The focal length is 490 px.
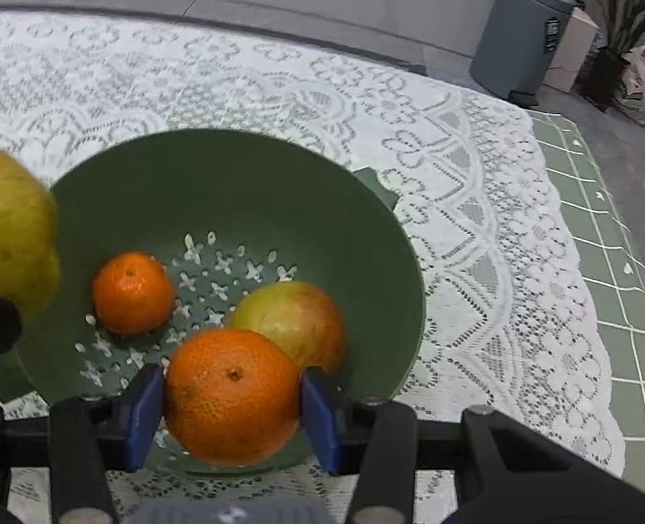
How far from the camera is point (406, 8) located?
1.560 metres

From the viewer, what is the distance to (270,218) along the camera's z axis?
0.317m

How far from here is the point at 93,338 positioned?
0.865 feet

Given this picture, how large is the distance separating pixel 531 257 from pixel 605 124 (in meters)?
1.640

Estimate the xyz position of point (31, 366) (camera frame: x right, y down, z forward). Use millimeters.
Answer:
(-119, 45, 180)

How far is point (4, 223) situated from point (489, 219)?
15.02 inches

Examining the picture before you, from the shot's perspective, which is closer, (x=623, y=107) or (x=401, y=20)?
(x=401, y=20)

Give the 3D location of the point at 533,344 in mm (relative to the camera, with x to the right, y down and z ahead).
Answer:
(155, 59, 340)

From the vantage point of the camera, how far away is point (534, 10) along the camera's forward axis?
1278mm

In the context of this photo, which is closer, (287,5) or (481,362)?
(481,362)

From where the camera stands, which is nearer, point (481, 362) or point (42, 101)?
point (481, 362)

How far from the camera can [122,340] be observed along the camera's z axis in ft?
0.891

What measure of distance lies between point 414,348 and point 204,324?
0.134 meters

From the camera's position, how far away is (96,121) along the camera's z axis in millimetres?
393

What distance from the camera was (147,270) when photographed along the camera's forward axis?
0.859 feet

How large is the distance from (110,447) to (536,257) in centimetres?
38.9

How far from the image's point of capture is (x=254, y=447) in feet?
0.453
